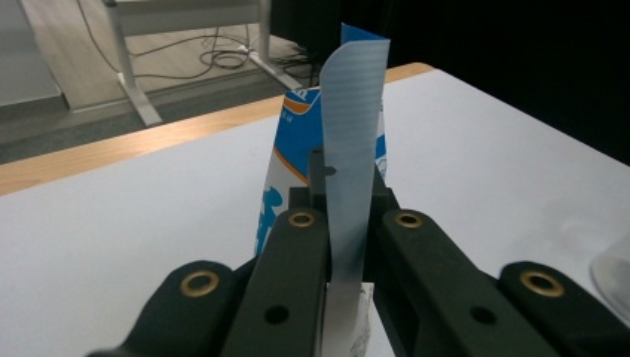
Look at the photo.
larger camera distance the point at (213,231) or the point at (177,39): the point at (177,39)
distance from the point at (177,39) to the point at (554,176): 229.7 cm
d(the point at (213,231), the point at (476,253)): 23.0 cm
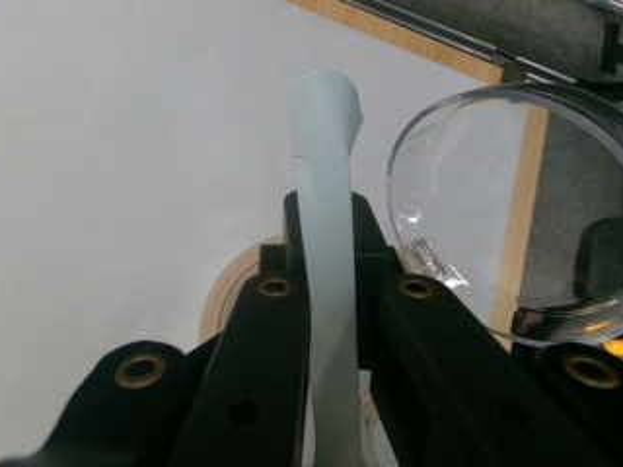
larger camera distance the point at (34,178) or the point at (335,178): the point at (34,178)
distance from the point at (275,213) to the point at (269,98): 8.3 cm
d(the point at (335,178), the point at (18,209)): 22.8 cm
